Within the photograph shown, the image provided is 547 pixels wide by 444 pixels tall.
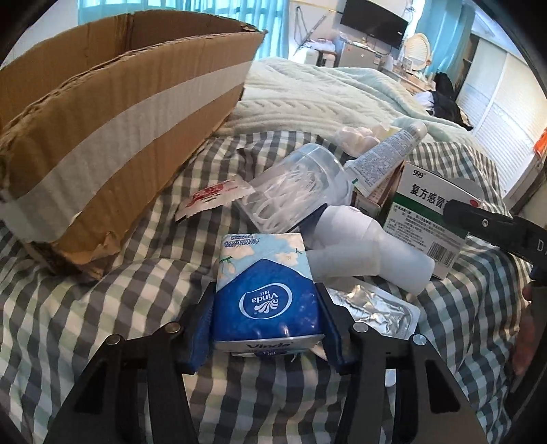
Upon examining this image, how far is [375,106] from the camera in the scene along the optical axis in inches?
15.27

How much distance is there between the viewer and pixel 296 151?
6.99 inches

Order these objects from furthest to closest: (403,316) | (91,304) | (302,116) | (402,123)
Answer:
(402,123) → (302,116) → (403,316) → (91,304)

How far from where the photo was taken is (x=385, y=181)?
0.154 metres

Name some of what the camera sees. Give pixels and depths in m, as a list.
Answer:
- tissue pack (267,290): 0.102 m

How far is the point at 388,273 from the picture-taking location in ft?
0.449

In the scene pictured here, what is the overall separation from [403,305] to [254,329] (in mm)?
99

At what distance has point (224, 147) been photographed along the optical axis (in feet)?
0.775

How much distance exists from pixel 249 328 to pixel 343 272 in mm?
78

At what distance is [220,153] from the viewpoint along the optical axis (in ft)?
0.739

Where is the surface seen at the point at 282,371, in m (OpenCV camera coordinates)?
(0.010, 0.079, 0.103)

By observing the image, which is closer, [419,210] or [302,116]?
[419,210]

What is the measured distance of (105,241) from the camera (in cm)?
9.6

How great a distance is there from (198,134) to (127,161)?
0.306 ft

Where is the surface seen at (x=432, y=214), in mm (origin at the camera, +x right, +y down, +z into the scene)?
(130, -15, 125)

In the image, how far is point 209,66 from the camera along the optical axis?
11.0cm

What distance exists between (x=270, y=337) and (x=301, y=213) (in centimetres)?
10.7

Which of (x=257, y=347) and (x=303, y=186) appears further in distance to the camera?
(x=303, y=186)
